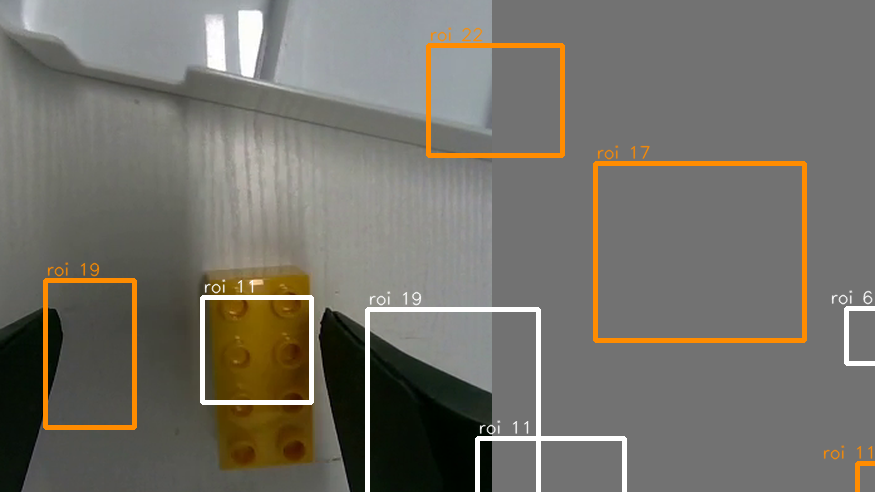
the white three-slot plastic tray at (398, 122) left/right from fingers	right: 0.060 m
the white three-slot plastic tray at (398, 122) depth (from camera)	0.139 m
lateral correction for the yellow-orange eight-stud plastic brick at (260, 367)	right
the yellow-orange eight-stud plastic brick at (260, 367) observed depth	0.155 m
